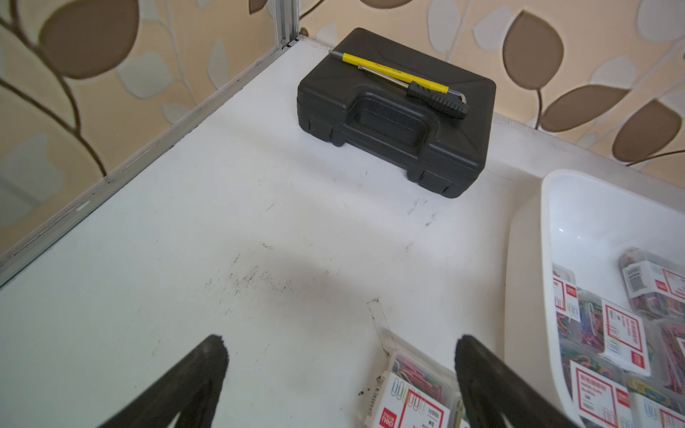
The vertical direction in the image that takes the gripper away from the black case at (353, 107) is down.
To be horizontally centred in the photo, the white storage box at (581, 220) would need to move left.
Side of the black case at (353, 107) the gripper is on (as seen in the image): left
